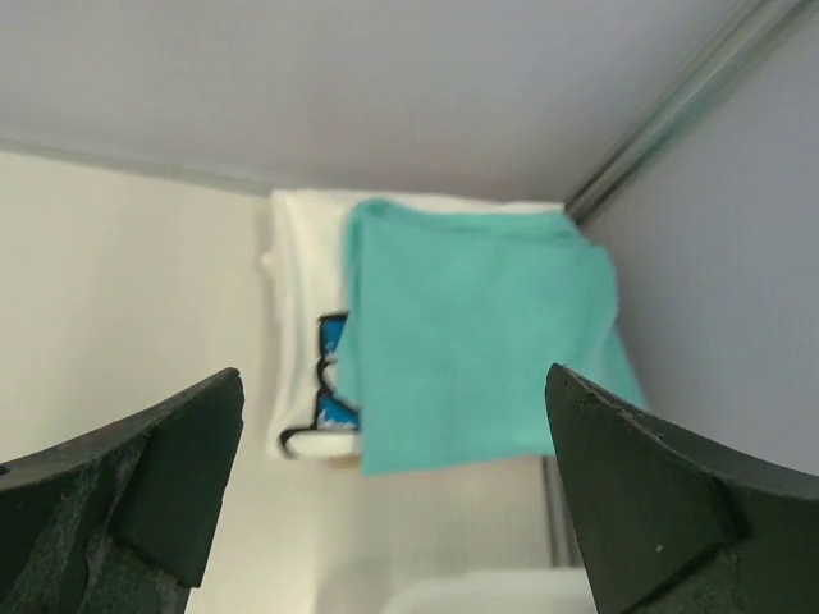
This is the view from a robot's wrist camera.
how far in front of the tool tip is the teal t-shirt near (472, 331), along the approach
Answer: 16.2 centimetres
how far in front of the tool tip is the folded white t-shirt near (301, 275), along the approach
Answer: 20.2 centimetres
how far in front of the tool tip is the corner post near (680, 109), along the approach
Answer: 33.1 centimetres
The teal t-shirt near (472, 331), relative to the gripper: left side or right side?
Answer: right
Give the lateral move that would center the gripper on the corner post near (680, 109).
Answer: right 24.0 centimetres
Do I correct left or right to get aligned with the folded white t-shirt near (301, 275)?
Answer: left
